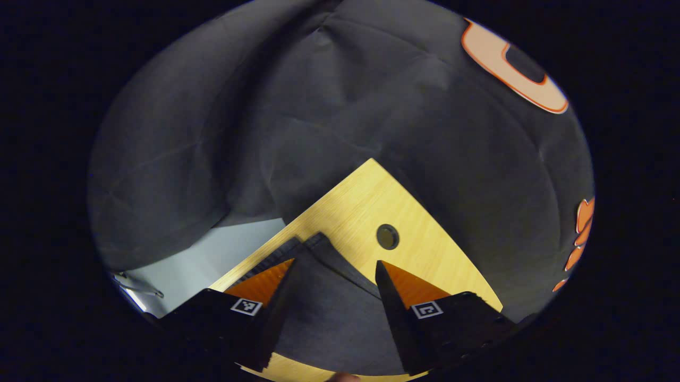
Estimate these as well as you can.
1. Which sits in front relative to the camera, point 341,206 or point 201,222?
point 341,206
2. For this image, determine the depth of point 207,222. Use cm. Roughly is fine.
approx. 61 centimetres
3. Judging from the image, how far is point 346,182 from point 207,222? Use cm. Roughly is fine.
approx. 71 centimetres
4. Tell me the distance between point 341,206 and point 346,272. Use cm. Roughly is fine.
approx. 13 centimetres
5. Next, the distance between point 245,296 and point 201,222. Use cm. Roughly is fine.
approx. 74 centimetres
6. what depth is point 245,296 at
Use cm. Roughly is fine.
approx. 8 centimetres
7. Depth estimate for point 285,280, please. Use cm. Roughly is fine.
approx. 11 centimetres
8. Check which of point 346,272 and point 346,182 is farther from the camera.
point 346,182
